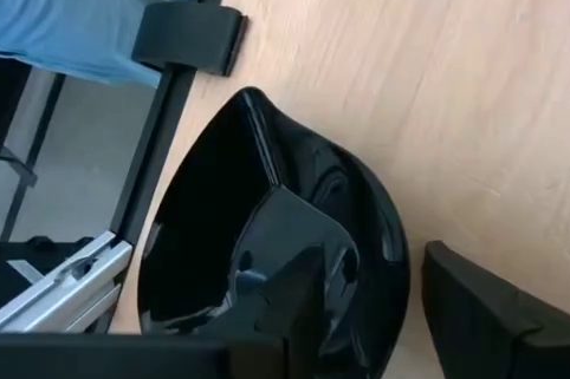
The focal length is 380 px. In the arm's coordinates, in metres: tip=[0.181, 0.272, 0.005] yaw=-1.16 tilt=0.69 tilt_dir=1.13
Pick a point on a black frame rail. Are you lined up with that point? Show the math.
Black frame rail: at (170, 108)
Going straight down, the gripper lands at: (368, 255)
Gap right in the image ~ -0.089 m
Gap up in the image ~ 0.059 m
Image right, in the arm's axes = (cos(yaw), sin(yaw)) = (cos(-1.16), sin(-1.16)) = (0.399, -0.917)
Image up, in the arm's axes = (-sin(yaw), cos(yaw)) = (0.917, 0.399)
Move = gap right * image right + gap up * image up = -0.089 * (0.399, -0.917) + 0.059 * (0.917, 0.399) = (0.019, 0.105) m
Goal = tip + move = (0.181, 0.272) + (0.019, 0.105) = (0.200, 0.377) m
Distance to move = sqrt(0.019**2 + 0.105**2) = 0.107 m
Lined up (within 0.02 m)? 0.107 >= 0.02, so no
